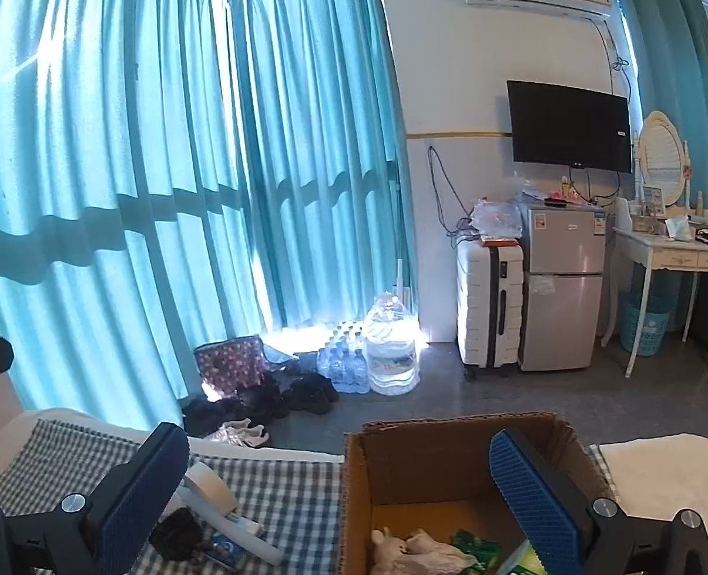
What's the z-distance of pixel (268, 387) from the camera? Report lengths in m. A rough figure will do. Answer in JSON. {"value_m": 1.5}
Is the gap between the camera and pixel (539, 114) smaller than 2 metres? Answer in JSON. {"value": true}
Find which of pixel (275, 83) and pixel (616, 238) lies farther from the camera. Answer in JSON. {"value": "pixel (275, 83)"}
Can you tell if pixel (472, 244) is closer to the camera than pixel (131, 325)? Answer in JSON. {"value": false}
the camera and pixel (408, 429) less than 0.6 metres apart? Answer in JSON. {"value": true}
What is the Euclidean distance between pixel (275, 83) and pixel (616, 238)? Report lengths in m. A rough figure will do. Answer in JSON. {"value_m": 2.1}
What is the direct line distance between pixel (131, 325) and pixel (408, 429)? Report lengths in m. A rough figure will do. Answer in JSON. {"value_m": 1.1}
